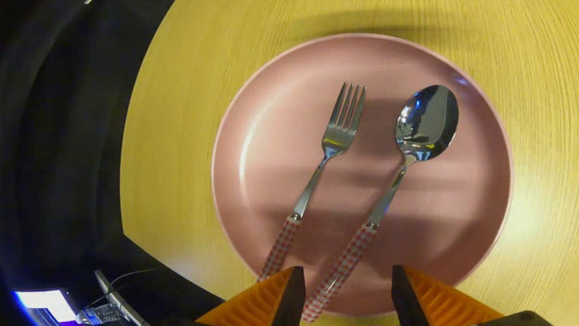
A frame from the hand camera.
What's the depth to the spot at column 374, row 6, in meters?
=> 0.177m
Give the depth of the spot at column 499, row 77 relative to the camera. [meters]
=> 0.122m
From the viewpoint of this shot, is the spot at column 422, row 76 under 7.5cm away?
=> nope
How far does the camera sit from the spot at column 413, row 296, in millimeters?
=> 91mm
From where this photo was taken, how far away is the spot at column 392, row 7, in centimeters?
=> 16.8cm
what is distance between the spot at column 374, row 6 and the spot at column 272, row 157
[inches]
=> 7.0in
